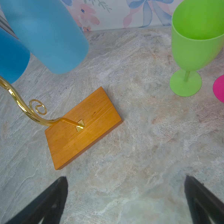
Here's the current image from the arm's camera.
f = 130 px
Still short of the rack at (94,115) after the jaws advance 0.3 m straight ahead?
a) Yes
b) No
b)

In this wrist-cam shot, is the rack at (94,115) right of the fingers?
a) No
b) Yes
a)

